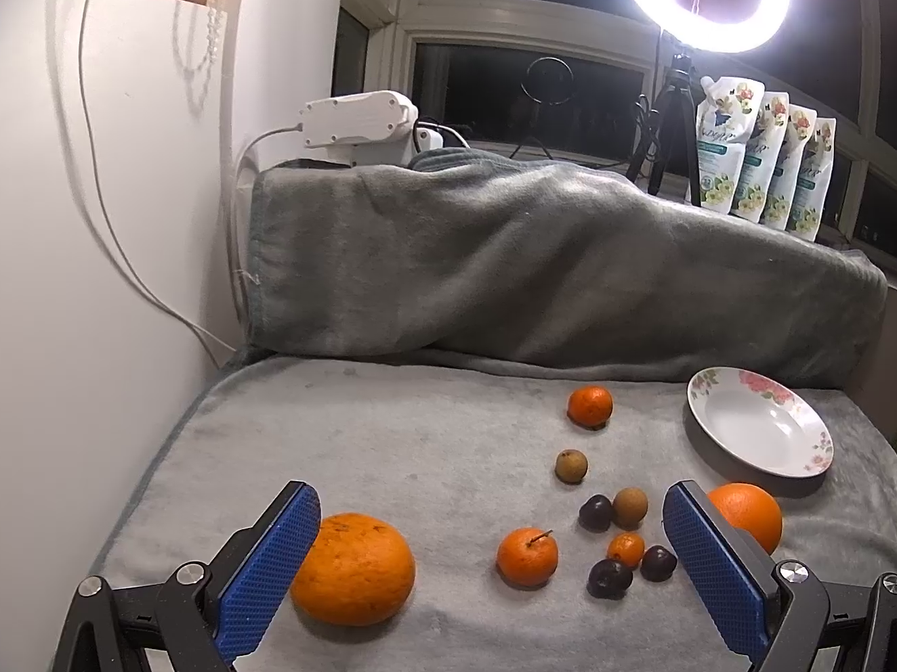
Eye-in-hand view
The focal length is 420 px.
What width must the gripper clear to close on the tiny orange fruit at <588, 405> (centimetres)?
It measures about 4 cm.
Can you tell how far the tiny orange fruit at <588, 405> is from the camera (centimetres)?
The camera is 36 cm from the tiny orange fruit at <588, 405>.
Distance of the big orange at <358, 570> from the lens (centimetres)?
Looks like 18 cm.
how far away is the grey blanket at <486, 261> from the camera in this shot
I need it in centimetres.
Approximately 37 cm.
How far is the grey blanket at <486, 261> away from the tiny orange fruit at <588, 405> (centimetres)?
About 16 cm apart.
